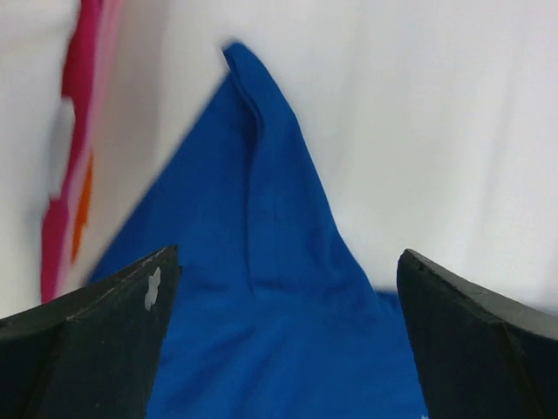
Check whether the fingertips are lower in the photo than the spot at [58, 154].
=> yes
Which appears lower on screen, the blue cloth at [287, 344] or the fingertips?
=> the blue cloth at [287, 344]
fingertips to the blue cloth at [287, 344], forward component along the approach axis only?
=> 0.8 in
